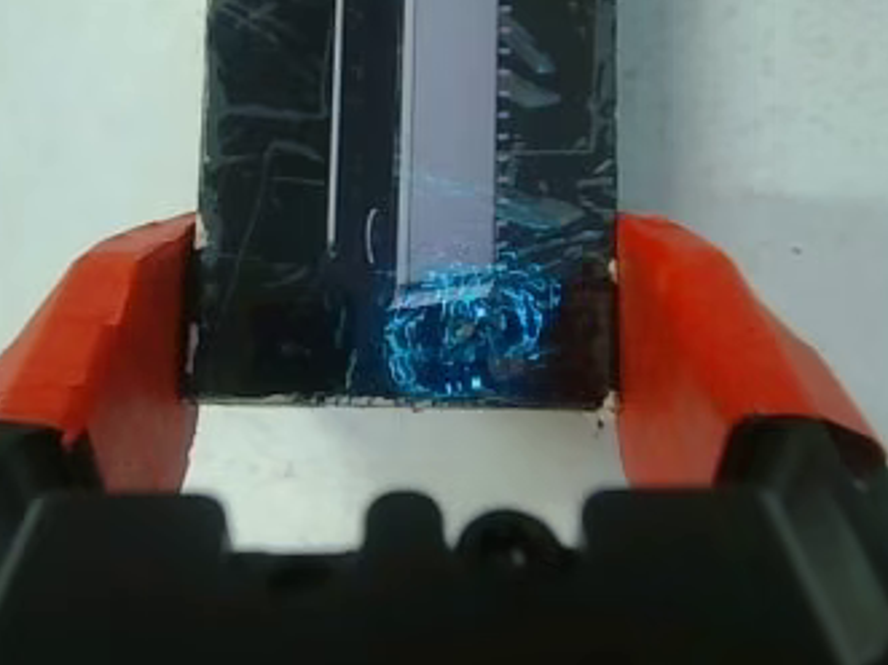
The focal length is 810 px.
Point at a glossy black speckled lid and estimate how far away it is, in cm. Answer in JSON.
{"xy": [285, 46], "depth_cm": 11.3}
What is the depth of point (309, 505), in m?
0.150
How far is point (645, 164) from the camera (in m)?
0.135
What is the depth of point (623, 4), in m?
0.137
